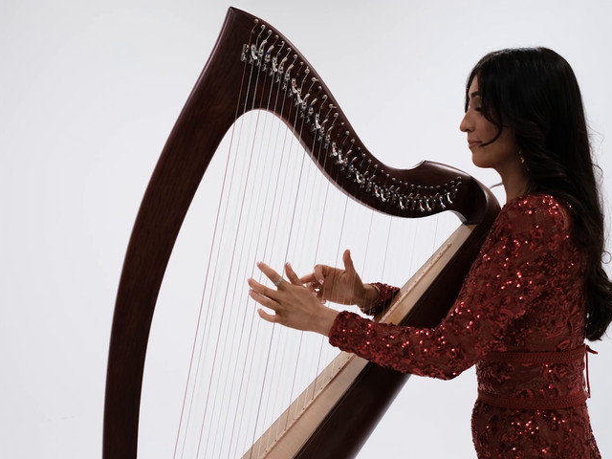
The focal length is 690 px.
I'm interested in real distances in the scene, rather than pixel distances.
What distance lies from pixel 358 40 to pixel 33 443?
2.63 metres

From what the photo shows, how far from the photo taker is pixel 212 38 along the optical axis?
3612mm

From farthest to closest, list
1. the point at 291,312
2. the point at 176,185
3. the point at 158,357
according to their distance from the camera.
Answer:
the point at 158,357 → the point at 291,312 → the point at 176,185

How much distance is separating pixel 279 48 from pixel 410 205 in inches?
24.6

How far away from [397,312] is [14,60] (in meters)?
2.42

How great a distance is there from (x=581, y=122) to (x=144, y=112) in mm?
2605

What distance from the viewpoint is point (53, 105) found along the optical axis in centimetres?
329

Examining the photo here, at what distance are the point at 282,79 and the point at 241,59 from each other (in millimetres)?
121

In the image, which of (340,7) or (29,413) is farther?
(340,7)

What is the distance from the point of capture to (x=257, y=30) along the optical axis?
1.09m

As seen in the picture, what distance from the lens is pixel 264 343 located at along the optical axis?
312 cm

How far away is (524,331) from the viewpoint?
1286mm

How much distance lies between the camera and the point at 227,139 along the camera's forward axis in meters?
3.66

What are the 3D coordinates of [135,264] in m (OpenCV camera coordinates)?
(-0.24, 0.05, 0.95)

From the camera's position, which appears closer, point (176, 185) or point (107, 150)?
point (176, 185)

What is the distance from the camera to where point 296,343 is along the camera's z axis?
139 inches

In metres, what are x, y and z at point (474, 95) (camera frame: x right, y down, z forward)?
(0.33, -0.26, 1.35)

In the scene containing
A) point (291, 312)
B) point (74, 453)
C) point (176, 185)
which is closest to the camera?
point (176, 185)

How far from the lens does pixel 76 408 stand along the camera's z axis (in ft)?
10.9

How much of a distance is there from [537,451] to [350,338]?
423mm

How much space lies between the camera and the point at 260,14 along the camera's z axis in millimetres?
3749

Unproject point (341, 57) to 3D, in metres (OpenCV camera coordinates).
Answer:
(0.20, -0.96, 3.84)

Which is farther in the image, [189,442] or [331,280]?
[189,442]
